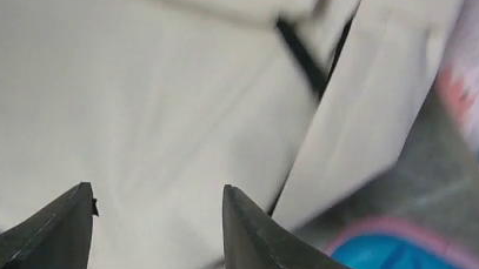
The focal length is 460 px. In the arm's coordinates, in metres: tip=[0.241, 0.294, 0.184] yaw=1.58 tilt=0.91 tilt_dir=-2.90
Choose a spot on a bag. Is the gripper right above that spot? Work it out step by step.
Bag: pixel (115, 38)
Spot straight below the gripper: (218, 174)
Gap right in the picture ≈ -0.064 m
Gap up in the picture ≈ 0.079 m
Picture right, in the arm's axes = (cos(yaw), sin(yaw)) = (cos(1.58), sin(1.58)) = (-0.009, 1.000)
Picture up, in the arm's axes = (-sin(yaw), cos(yaw)) = (-1.000, -0.009)
Move = gap right · picture right + gap up · picture up = -0.064 · (-0.009, 1.000) + 0.079 · (-1.000, -0.009) = (-0.078, -0.065) m
Goal = tip + move = (0.241, 0.294) + (-0.078, -0.065) = (0.163, 0.229) m
Length of the move = √((-0.078)² + (-0.065)²) = 0.102 m
Lined up (within 0.02 m)? 0.102 ≥ 0.02, so no
